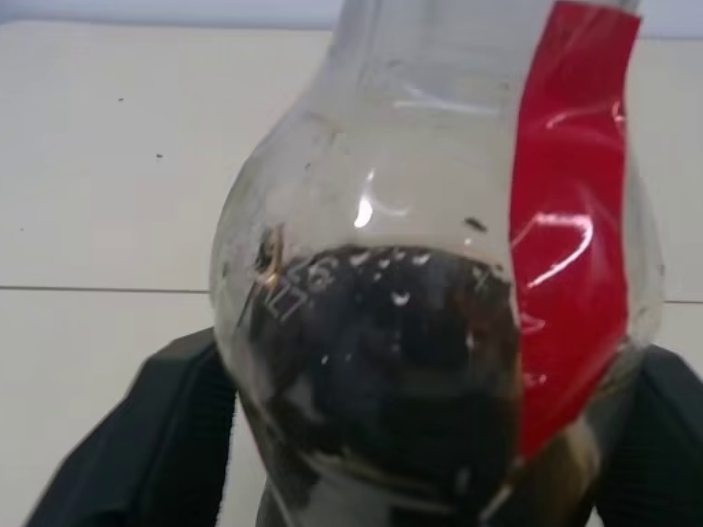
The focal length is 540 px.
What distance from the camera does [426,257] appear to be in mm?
82

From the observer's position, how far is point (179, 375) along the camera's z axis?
0.071 meters

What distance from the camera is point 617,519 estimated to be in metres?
0.076

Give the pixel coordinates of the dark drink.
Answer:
(382, 369)

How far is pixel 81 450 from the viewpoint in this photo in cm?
6.0

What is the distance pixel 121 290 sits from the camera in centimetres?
22.0
